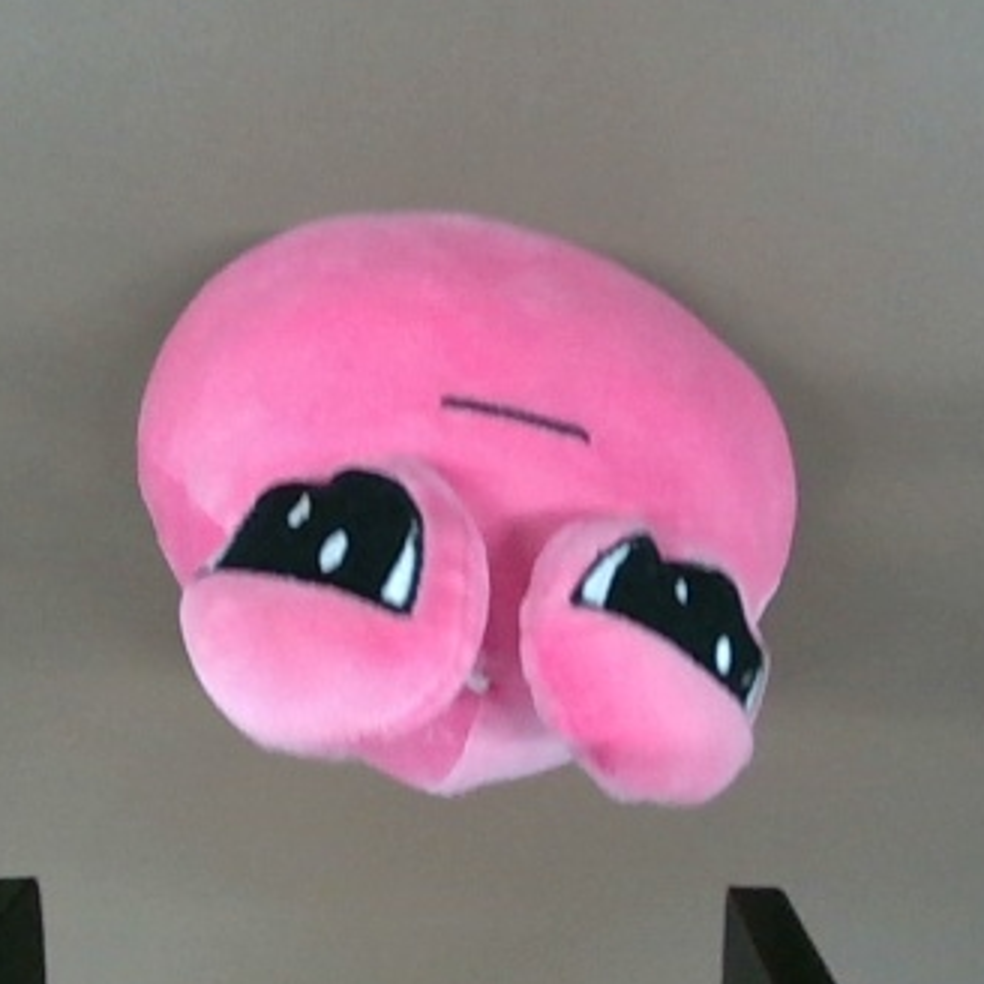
Input: How far must I push the gripper forward so the fingertips line up with the toy at (496, 415)? Roughly is fine.
Output: 108 millimeters
Input: I'm trying to aim at the toy at (496, 415) — tell me the sideways and up/down shift. Roughly is fine.
Output: 17 millimeters to the right and 65 millimeters up
